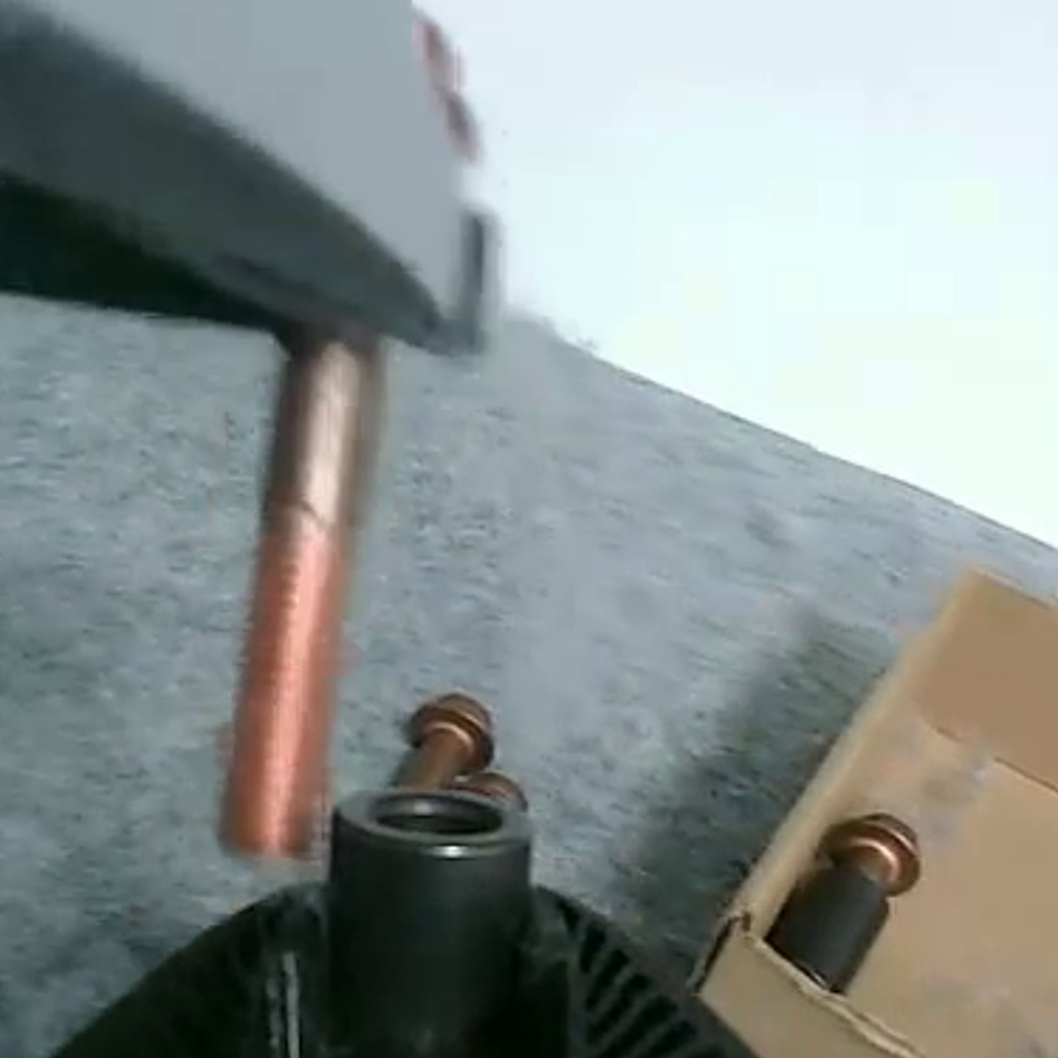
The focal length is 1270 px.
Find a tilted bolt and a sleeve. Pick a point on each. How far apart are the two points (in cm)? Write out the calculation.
Tilted bolt: pixel (303, 593), depth ~ 10.9 cm
Sleeve: pixel (416, 994), depth ~ 11.2 cm
Gap across the image ~ 3.6 cm
Depth gap = 11.2 - 10.9 = 0.3 cm
Total distance = sqrt(gap across the image**2 + depth gap**2) = sqrt(3.6**2 + 0.3**2) = 3.6 cm
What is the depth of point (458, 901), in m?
0.11
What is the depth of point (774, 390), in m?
0.49
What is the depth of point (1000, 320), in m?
0.44
